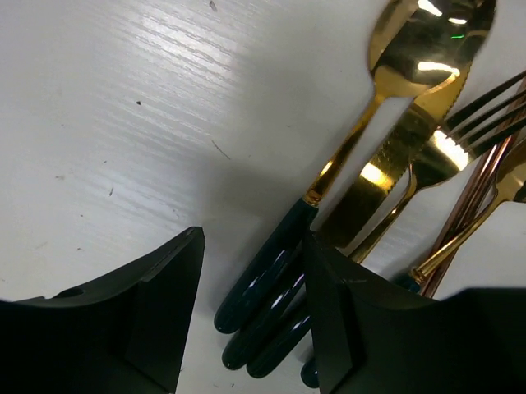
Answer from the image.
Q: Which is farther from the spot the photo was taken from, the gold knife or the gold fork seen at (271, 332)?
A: the gold fork
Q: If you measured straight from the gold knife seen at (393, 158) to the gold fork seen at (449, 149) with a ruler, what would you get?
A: 2.5 cm
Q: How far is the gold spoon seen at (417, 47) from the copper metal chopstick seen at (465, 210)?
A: 7.8 cm
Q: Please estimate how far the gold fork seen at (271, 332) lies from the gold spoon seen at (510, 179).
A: 13.5 cm
